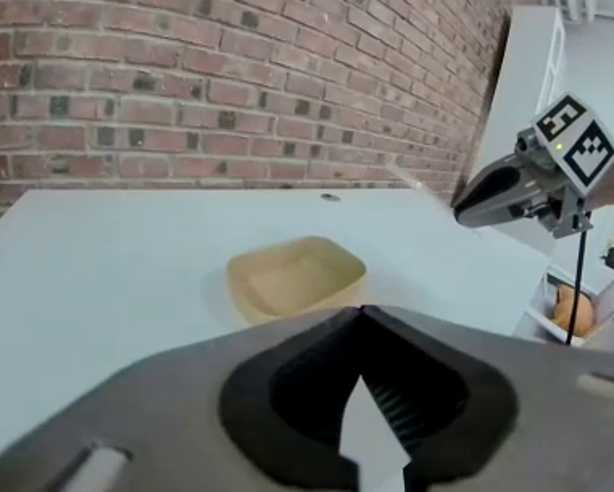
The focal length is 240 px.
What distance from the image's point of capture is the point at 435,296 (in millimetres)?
369

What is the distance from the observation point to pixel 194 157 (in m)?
0.536

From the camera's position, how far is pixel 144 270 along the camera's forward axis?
320 mm

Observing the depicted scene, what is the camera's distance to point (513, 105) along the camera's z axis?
835 mm

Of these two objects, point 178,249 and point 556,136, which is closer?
point 556,136

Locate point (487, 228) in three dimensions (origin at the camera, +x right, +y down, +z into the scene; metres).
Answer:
(0.614, -0.038, 0.693)

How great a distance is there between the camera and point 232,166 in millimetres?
594

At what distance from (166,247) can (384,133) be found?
2.449 feet

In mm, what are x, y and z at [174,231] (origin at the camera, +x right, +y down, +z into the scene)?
(-226, -18, 411)

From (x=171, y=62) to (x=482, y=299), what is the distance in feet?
2.499

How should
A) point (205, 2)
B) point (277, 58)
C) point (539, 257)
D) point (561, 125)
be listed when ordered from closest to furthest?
point (561, 125), point (205, 2), point (277, 58), point (539, 257)

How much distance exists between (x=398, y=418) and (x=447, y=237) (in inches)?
23.58

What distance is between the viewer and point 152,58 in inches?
14.85

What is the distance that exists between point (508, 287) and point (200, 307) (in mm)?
539

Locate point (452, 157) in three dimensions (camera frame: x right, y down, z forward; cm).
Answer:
(76.5, -45.6, 107.7)

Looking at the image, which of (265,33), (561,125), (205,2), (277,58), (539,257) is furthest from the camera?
(539,257)

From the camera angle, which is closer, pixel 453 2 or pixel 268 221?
pixel 268 221

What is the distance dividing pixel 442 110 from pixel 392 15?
0.507 meters

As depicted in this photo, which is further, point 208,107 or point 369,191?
point 369,191

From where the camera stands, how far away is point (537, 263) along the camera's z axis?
50.3 cm

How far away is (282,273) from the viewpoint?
36.7cm

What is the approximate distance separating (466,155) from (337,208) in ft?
3.549

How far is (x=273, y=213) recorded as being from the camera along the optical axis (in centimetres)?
53.7
